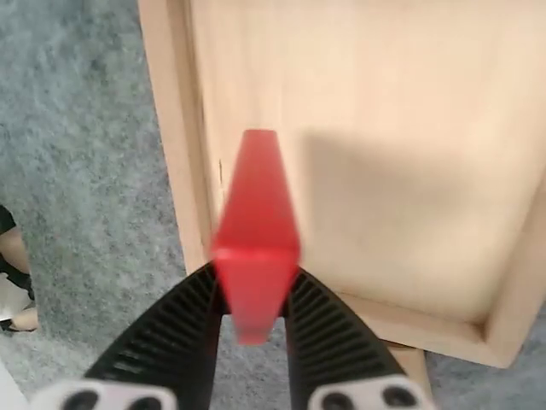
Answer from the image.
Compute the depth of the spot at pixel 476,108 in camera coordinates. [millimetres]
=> 101 millimetres.
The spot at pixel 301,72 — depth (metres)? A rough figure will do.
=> 0.11 metres.
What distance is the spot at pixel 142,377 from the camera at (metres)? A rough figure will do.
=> 0.08 metres.
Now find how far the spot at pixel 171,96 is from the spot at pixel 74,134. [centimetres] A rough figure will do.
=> 5 centimetres.
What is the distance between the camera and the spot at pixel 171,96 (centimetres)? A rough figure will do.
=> 13 centimetres.
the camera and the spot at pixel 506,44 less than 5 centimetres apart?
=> No.
